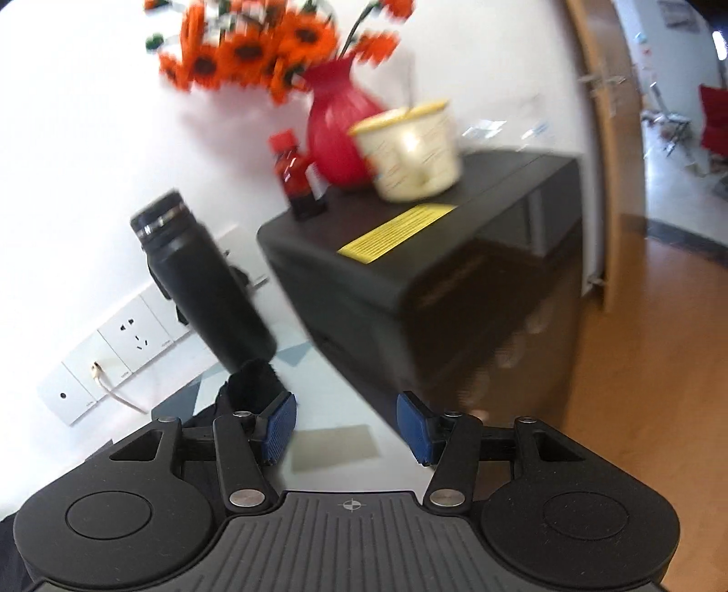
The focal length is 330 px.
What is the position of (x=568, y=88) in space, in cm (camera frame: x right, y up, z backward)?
(67.0, 69.4, -69.6)

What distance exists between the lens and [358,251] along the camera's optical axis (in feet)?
0.814

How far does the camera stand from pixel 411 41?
45.5cm

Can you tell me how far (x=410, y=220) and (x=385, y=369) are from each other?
12.4cm

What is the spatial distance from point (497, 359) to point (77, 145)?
1.887 feet

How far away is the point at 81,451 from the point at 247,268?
1.415 ft

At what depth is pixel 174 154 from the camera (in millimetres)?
377

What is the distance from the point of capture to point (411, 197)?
29.2 centimetres

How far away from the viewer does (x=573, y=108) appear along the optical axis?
73.5 cm

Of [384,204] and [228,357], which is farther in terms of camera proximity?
[228,357]

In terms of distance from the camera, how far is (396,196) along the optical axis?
29.9cm

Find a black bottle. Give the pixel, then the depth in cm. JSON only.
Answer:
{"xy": [205, 283], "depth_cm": 36.8}

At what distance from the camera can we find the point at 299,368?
39.0 centimetres

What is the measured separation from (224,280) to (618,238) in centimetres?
128.2

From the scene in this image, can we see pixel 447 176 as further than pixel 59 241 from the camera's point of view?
No

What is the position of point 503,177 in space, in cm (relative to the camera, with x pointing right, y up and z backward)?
(14.8, 13.3, -28.1)

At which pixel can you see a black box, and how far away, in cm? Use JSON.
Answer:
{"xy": [432, 283], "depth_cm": 21.8}

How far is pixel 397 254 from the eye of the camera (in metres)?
0.229

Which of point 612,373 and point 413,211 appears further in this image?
point 612,373
